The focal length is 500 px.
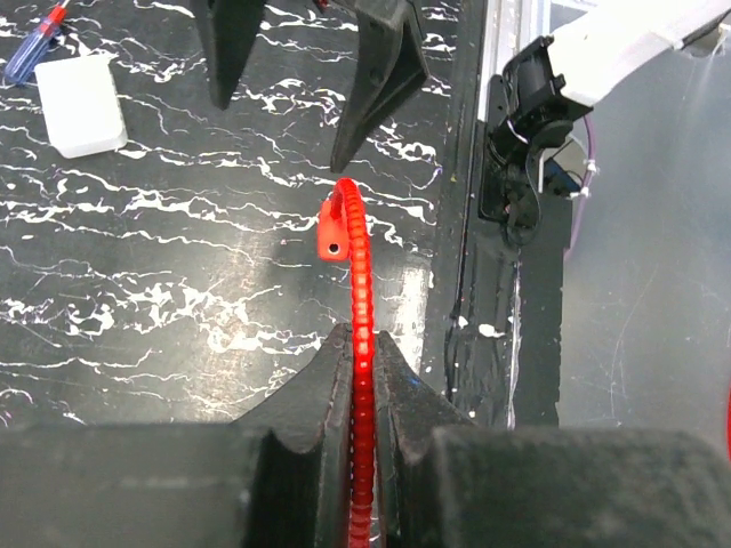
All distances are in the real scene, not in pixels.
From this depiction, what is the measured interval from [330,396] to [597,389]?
52.4 cm

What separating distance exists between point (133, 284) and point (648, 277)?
57.7cm

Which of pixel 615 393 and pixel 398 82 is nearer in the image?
pixel 398 82

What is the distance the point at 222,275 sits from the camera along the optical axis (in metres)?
0.507

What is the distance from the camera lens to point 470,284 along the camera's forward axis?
1.802 feet

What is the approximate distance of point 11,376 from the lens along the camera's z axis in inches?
17.78

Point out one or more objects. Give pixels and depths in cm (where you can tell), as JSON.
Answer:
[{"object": "red beaded cable", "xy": [358, 274]}, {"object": "white block", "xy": [83, 103], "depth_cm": 51.3}]

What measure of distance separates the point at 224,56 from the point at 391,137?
315 millimetres

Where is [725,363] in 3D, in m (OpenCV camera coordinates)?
(0.422, 0.105, 0.566)

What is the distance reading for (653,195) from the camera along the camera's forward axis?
0.618 meters

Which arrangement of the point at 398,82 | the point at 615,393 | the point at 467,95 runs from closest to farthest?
the point at 398,82, the point at 615,393, the point at 467,95

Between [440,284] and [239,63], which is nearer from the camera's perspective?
[239,63]

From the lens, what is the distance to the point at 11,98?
527 mm

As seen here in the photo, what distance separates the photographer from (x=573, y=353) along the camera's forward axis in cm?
54.1

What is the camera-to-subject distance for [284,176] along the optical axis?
55.0 centimetres

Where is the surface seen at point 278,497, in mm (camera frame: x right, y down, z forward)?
(-8, 20, 43)

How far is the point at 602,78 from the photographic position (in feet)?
1.425

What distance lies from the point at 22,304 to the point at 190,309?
0.510ft
